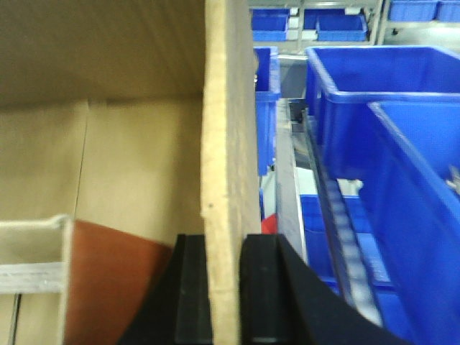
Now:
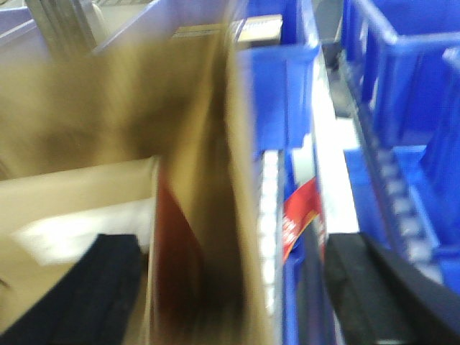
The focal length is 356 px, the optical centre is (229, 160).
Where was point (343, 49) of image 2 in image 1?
[306, 106]
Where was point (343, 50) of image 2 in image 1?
[307, 108]
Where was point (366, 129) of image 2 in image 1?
[319, 165]
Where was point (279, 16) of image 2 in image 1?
[254, 74]
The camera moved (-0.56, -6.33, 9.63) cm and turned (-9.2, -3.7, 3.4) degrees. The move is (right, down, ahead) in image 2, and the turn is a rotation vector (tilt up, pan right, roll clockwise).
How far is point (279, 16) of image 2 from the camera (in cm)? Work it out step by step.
In image 1: (254, 74)
Lens distortion: small
Without the rotation = (254, 74) rotated by (9.2, 3.7, -3.4) degrees = (272, 8)
Disparity in y = 8 - 16 = -8 px, too small to triangulate
Depth by eye ≈ 84.1 cm
